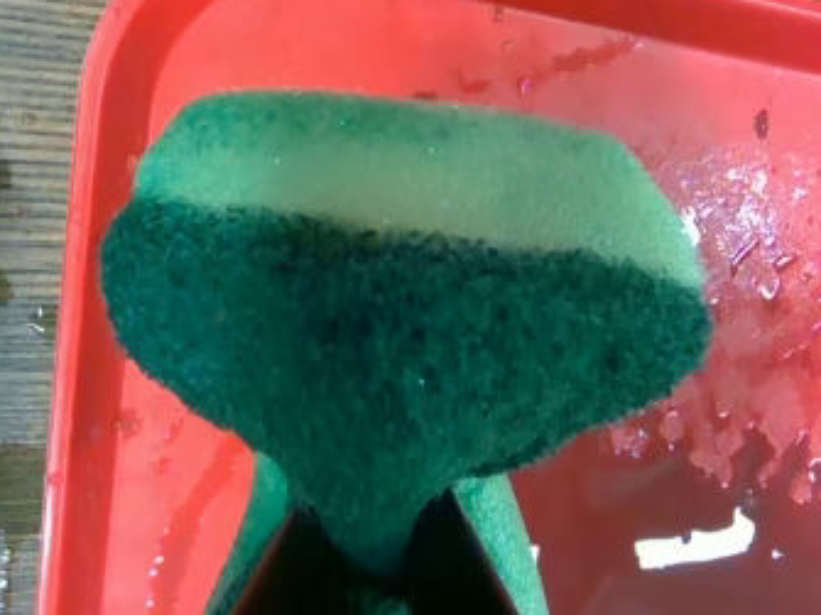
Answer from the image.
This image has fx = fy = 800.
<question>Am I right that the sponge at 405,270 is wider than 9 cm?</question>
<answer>nope</answer>
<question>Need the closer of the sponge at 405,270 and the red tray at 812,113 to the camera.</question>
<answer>The sponge, by the look of it.</answer>
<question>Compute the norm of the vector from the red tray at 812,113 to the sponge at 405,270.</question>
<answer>Looks like 186 mm.</answer>
